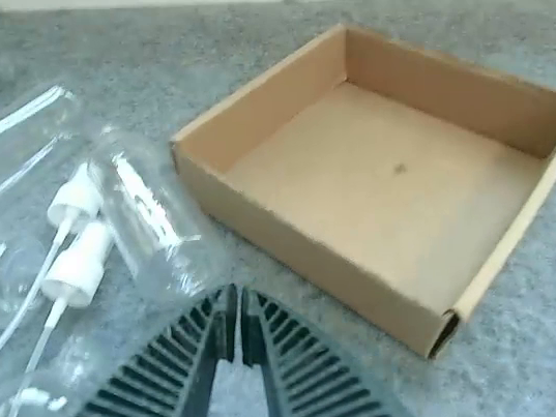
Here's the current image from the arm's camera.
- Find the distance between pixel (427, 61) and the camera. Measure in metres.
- 0.289 metres
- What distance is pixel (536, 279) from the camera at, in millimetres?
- 220 millimetres
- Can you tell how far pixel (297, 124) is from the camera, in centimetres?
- 30.0 centimetres
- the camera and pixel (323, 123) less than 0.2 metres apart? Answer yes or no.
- No
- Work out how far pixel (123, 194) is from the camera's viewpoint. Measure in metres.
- 0.225 metres
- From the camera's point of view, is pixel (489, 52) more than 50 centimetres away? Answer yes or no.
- No
